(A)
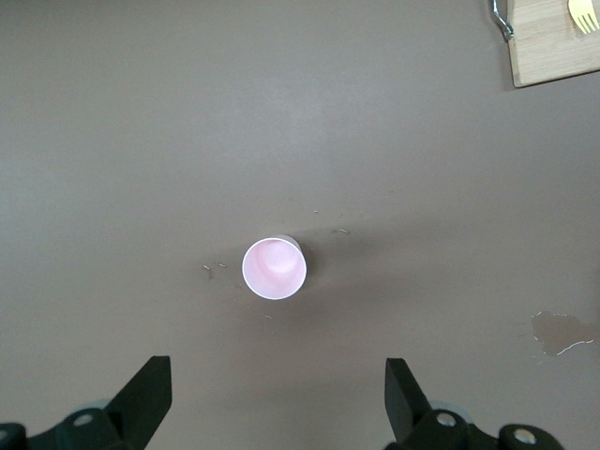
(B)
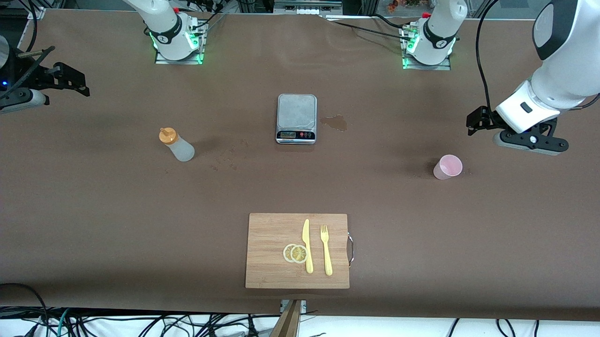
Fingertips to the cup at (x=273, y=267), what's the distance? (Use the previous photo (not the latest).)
About 34.7 centimeters.
